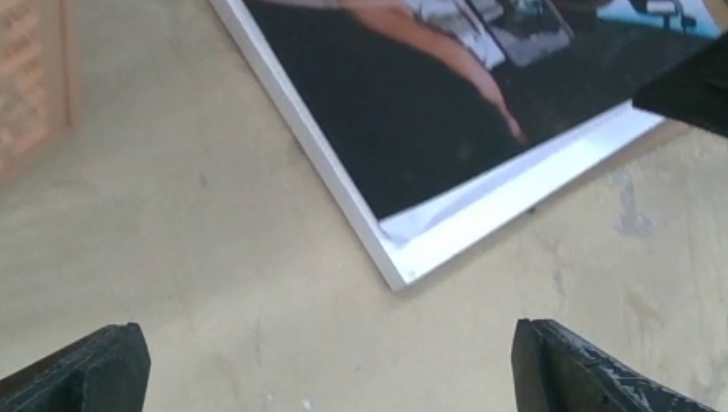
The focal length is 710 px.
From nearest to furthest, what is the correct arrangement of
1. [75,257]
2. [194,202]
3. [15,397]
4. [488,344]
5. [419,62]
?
[15,397] → [75,257] → [194,202] → [488,344] → [419,62]

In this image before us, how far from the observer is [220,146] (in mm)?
413

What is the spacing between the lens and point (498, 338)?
0.436 m

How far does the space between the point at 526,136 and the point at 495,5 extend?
0.104 meters

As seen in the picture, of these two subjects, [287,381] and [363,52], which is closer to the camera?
[287,381]

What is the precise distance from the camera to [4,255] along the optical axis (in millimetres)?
354

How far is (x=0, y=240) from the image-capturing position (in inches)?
14.02

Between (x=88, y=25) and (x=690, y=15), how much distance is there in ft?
1.549

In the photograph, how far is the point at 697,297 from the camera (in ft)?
1.649

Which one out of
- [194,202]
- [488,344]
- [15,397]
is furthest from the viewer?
[488,344]

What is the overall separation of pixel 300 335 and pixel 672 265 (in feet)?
0.921

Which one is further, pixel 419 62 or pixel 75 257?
pixel 419 62

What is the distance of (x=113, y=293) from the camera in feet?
1.203

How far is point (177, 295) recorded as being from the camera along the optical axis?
1.238 feet

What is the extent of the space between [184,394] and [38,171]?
140 millimetres

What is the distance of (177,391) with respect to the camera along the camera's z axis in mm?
362

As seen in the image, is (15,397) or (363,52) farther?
(363,52)

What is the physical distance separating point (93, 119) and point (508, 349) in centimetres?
27.8

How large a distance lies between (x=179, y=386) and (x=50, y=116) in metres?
0.149

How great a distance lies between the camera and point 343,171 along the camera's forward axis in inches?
16.75

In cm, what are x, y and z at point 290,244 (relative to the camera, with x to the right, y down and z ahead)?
(-4.2, 2.2, 40.9)

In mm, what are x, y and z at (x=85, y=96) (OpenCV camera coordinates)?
(-155, -61, 396)

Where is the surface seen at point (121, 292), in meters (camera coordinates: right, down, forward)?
(-0.126, 0.045, 0.368)
